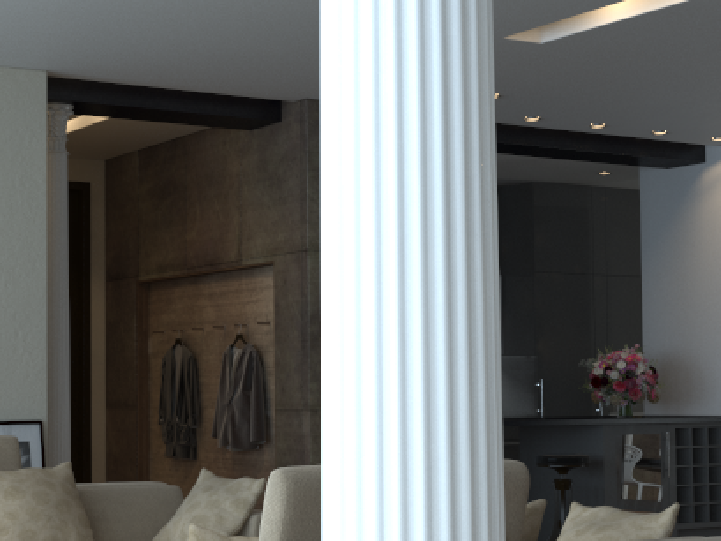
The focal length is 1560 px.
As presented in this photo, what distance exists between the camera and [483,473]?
1.46 m

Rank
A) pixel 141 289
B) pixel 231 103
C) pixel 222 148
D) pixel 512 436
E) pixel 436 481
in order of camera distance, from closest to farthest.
pixel 436 481 → pixel 231 103 → pixel 222 148 → pixel 141 289 → pixel 512 436

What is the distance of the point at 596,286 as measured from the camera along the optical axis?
47.1 ft

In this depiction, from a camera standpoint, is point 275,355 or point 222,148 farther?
point 222,148

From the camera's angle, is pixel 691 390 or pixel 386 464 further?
pixel 691 390

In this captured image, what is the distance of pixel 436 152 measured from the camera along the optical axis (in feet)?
4.79

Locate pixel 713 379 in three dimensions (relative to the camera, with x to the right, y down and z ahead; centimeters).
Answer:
(269, 84, 1223)

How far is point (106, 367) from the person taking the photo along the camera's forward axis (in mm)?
12173

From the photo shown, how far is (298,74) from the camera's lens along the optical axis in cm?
921

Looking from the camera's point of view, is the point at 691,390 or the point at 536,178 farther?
the point at 536,178

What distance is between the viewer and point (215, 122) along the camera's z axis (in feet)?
33.3

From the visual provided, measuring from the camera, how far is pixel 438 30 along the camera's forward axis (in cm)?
147

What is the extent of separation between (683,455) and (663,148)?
2321 mm

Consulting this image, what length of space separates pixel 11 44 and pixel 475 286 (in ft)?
23.5

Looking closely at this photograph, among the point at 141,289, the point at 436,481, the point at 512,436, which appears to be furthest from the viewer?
the point at 512,436

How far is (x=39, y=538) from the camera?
675 cm

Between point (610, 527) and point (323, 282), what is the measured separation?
3.72m

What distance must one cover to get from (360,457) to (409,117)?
1.04ft

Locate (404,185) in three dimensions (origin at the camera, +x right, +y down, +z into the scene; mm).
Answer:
(40, -78, 1456)

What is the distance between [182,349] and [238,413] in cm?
101

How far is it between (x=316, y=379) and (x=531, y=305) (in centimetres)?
451

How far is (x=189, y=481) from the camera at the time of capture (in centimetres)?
1123

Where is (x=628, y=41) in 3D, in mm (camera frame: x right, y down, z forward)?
(1423, -1222, 8547)
